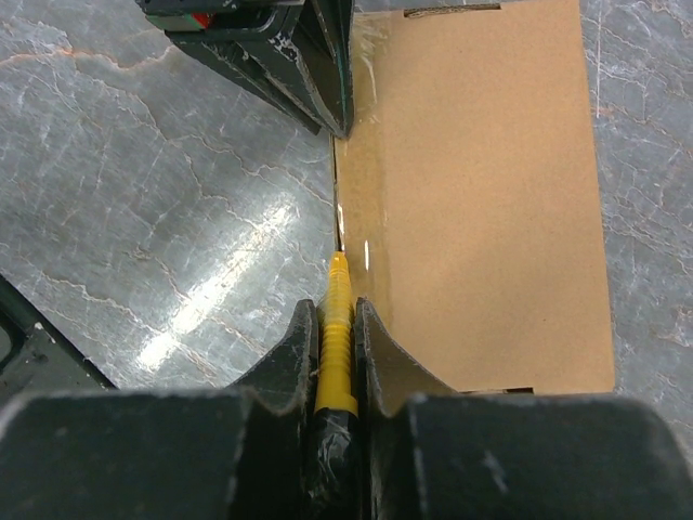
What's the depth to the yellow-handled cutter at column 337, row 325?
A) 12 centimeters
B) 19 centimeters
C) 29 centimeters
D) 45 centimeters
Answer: A
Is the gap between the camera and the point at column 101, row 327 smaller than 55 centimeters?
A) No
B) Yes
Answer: B
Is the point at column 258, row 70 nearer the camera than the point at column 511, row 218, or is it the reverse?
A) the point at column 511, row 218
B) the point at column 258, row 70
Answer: B
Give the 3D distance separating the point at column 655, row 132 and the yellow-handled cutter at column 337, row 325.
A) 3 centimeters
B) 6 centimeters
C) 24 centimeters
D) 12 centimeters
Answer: C
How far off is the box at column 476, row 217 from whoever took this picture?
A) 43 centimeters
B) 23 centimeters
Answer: B
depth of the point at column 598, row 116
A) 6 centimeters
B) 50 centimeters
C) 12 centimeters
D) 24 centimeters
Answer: D
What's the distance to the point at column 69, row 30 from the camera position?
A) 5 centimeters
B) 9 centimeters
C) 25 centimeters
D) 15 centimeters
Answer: C
